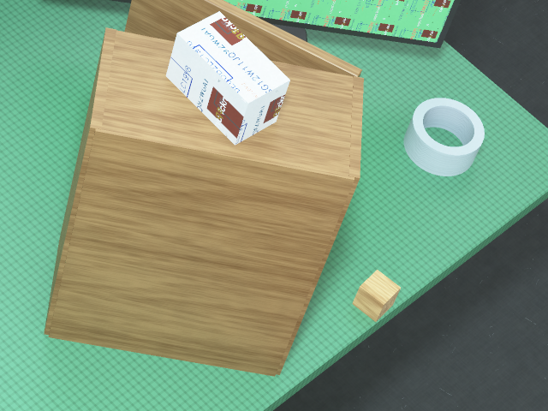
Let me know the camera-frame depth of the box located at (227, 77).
Along the camera's viewing axis, the box located at (227, 77) is 2.07 meters out.
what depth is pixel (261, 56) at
Along the camera's viewing axis, pixel (261, 56) is 2.10 meters out.
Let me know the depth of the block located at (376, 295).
The estimated depth of the block located at (376, 295) from the camera is 2.49 meters.
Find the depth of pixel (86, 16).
Relative to the camera, pixel (86, 16) sits at a depth of 2.74 meters.
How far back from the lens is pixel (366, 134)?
Along the camera's viewing axis, pixel (366, 134) is 2.72 meters out.
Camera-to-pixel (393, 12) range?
In this image, the depth of pixel (393, 12) is roughly 2.67 meters.
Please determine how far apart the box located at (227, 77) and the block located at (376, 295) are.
A straight line from the box located at (227, 77) to the block located at (376, 295) would be 0.53 meters long.
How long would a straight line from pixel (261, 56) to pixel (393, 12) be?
As the crow flies, pixel (261, 56) to pixel (393, 12) is 0.61 meters.
